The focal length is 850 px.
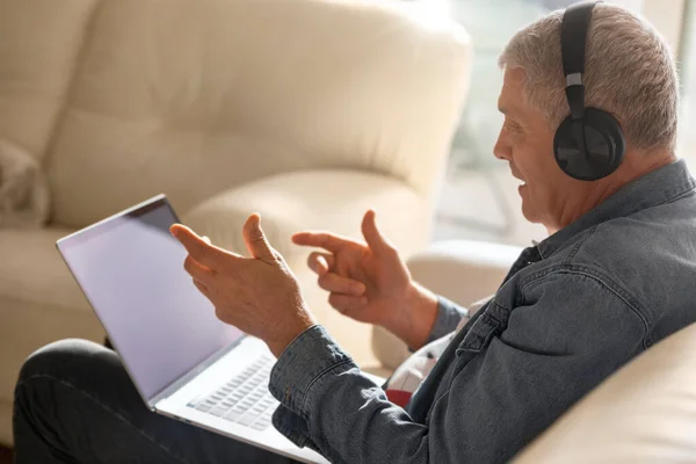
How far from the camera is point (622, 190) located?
3.02ft

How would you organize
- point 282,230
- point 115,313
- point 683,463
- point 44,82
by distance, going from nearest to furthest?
point 683,463
point 115,313
point 282,230
point 44,82

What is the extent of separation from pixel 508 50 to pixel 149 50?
5.01 ft

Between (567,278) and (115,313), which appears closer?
(567,278)

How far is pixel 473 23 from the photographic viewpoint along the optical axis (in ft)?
9.02

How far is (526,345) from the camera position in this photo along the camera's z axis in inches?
33.2

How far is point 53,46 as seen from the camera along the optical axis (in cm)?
239

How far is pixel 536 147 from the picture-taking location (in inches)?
38.1

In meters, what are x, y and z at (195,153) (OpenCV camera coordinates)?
(-0.40, -0.20, 2.22)

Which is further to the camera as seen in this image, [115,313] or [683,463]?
[115,313]

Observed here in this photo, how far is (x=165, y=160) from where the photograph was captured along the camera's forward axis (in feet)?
7.32

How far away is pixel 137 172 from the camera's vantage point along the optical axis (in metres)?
2.24

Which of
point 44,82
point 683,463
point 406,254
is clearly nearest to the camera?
point 683,463

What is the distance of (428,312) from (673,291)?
0.57 m

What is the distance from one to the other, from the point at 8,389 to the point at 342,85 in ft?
3.45

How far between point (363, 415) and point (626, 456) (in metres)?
0.35

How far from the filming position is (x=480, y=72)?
2793 mm

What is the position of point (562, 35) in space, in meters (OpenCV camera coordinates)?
(0.23, -0.21, 0.90)

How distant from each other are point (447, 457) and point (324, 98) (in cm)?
140

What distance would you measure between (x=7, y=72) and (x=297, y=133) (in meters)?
0.90

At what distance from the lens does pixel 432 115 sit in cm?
210

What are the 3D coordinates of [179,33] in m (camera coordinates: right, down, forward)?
(-0.45, -0.53, 2.28)

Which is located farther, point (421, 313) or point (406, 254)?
point (406, 254)
